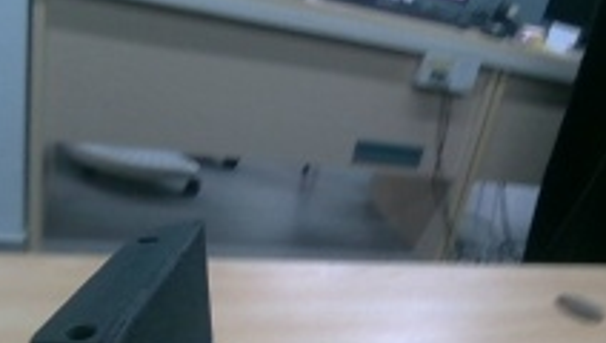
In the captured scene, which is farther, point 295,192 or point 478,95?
point 295,192

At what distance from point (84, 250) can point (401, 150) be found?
88.7cm

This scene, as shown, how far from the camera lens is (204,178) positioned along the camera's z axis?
225.2 cm

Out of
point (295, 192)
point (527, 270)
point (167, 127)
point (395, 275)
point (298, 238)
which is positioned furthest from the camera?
point (295, 192)

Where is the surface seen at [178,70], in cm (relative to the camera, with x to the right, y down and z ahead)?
(-28.3, -23.1, 148.9)

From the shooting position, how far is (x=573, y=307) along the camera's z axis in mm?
579

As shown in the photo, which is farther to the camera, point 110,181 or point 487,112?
point 110,181

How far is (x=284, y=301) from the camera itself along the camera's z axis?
494 mm

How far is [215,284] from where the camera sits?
0.50 metres

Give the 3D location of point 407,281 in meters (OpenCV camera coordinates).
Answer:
(0.097, 0.102, 0.565)

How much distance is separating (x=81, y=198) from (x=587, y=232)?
1.46 meters

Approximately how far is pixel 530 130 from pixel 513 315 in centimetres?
139.9

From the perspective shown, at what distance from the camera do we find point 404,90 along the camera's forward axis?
1670mm

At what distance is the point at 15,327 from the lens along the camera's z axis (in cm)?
40.5

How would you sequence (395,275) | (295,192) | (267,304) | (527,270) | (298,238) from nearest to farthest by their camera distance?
(267,304) < (395,275) < (527,270) < (298,238) < (295,192)

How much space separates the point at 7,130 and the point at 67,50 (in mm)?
219

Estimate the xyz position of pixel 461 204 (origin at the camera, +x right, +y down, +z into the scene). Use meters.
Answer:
(0.486, 0.101, 1.861)

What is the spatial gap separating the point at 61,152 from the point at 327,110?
1.02 metres

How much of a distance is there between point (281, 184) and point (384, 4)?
2.684ft

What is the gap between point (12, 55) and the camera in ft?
4.48

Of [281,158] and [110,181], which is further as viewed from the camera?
[110,181]

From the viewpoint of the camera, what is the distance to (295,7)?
4.931 ft

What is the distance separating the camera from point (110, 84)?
146.0cm
